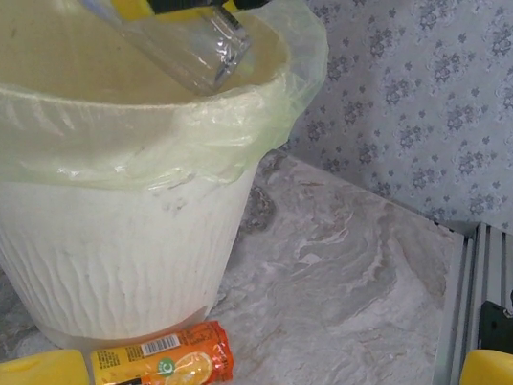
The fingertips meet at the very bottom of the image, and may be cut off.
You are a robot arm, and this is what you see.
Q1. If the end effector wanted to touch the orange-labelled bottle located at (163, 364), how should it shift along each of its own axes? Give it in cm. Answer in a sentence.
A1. Go 9.8 centimetres to the left, 18.3 centimetres down and 18.3 centimetres forward.

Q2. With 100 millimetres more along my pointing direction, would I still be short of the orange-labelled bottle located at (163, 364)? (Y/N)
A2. Y.

